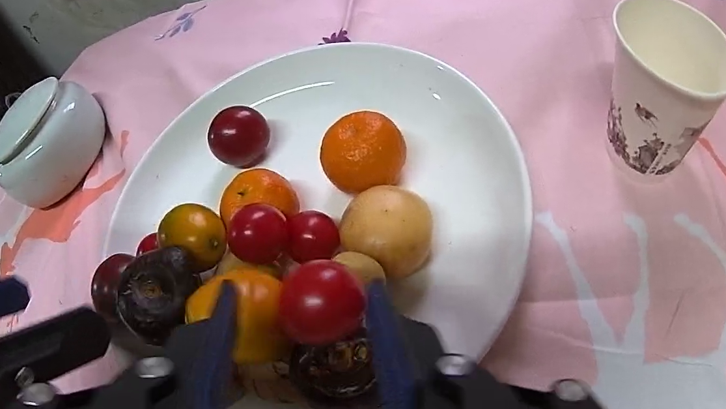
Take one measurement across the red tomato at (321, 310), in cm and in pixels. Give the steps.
True size ≈ 2.9 cm
Edges: (321, 259), (321, 346)
Size in pixels = 346 − 259 = 87 px
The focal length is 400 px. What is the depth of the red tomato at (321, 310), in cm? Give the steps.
Distance from the camera = focal length × true size ÷ size in pixels = 400 × 2.9 ÷ 87 = 13.3 cm
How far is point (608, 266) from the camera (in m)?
0.153
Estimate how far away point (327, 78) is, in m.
0.272
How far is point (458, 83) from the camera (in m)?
0.214
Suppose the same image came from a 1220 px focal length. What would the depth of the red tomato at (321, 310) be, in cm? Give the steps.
Distance from the camera = focal length × true size ÷ size in pixels = 1220 × 2.9 ÷ 87 = 40.7 cm
